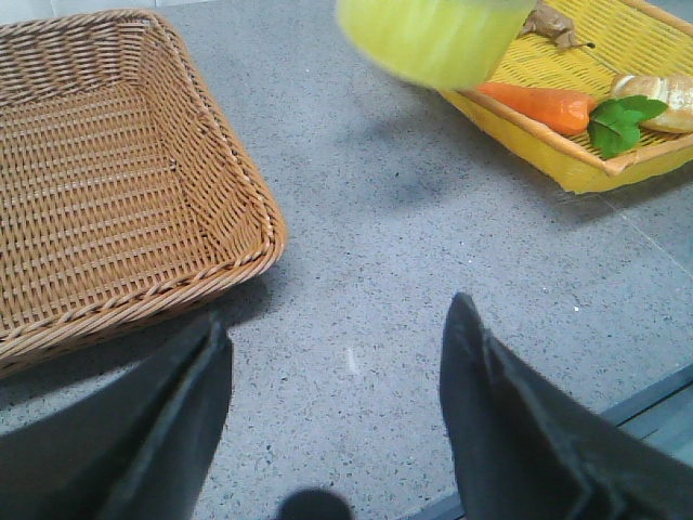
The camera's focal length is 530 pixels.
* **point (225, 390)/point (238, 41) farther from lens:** point (238, 41)
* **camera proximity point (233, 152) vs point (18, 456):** point (18, 456)
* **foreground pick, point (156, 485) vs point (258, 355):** point (156, 485)
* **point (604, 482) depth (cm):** 6.3
